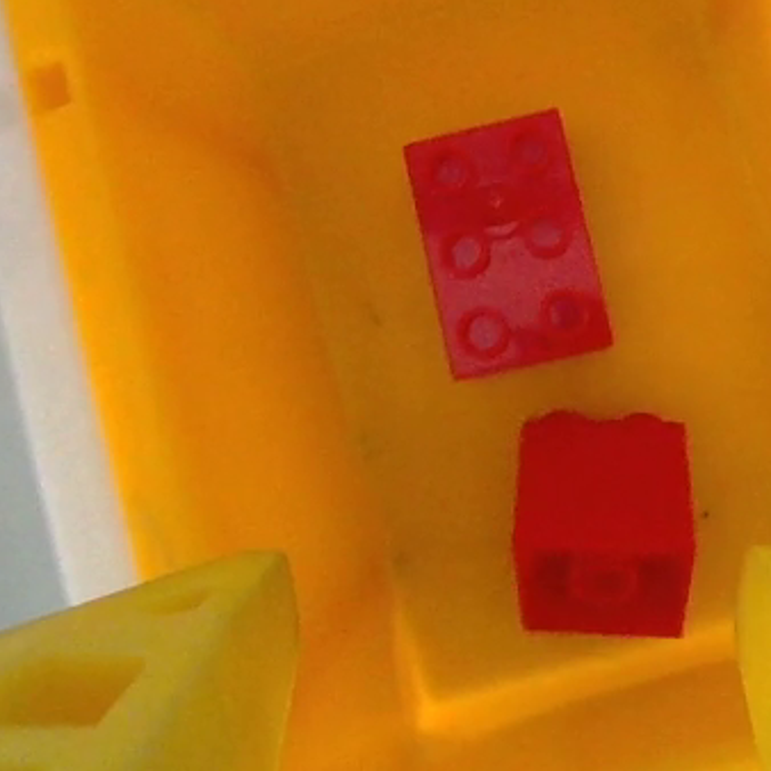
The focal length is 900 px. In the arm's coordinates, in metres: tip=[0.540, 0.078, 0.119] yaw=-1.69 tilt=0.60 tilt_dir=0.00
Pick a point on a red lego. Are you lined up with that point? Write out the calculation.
Red lego: pixel (605, 493)
Spot straight below the gripper: (545, 505)
Offset right in the image: about 0.011 m
Offset up in the image: about 0.002 m
Image right, in the arm's axes = (cos(yaw), sin(yaw)) = (cos(-1.69), sin(-1.69)) = (-0.119, -0.993)
Image up, in the arm's axes = (-sin(yaw), cos(yaw)) = (0.993, -0.119)
Move = offset right * image right + offset up * image up = 0.011 * (-0.119, -0.993) + 0.002 * (0.993, -0.119) = (0.001, -0.011) m
Goal = tip + move = (0.540, 0.078) + (0.001, -0.011) = (0.541, 0.067) m
Length of the move = sqrt(0.001^2 + (-0.011)^2) = 0.011 m
Lined up (within 0.02 m)? 0.011 < 0.02, so yes
